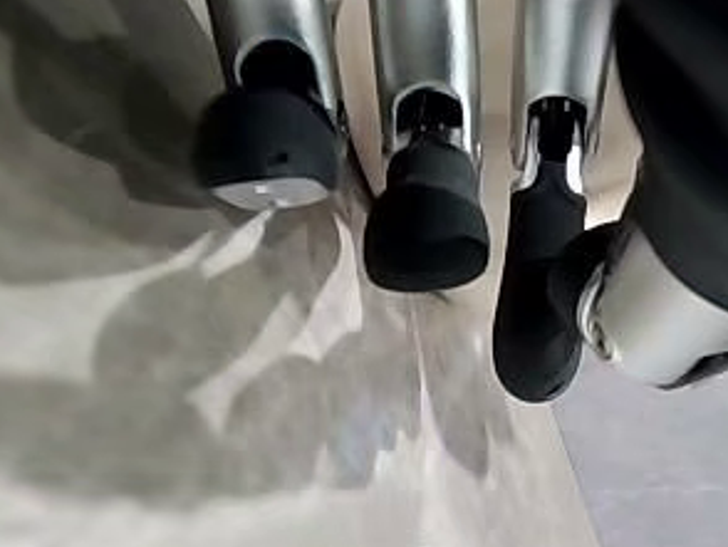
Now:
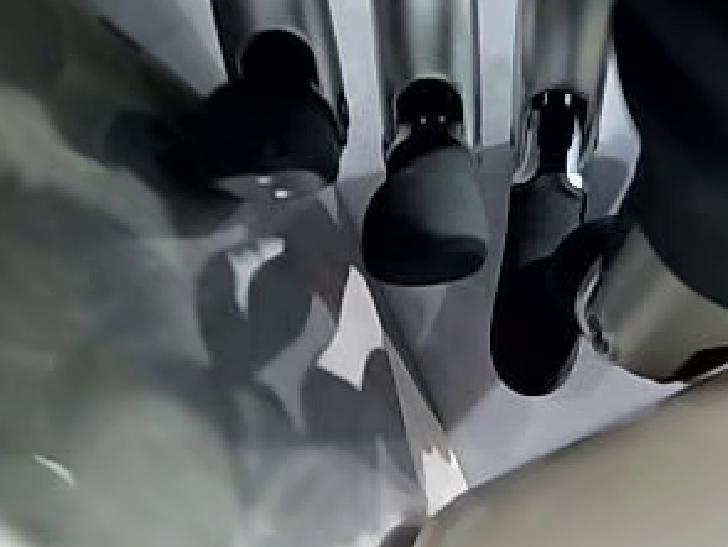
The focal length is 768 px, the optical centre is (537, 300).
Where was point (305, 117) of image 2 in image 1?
on the gripper
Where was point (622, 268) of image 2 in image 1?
on the gripper
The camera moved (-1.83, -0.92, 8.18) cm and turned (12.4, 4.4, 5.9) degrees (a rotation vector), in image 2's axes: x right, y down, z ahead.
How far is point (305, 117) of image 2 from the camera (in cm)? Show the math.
Same point in image 1: it moves with the camera, so can't triangulate
Depth ≈ 11.8 cm
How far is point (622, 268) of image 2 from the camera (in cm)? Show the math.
Same point in image 1: it moves with the camera, so can't triangulate
Depth ≈ 9.3 cm
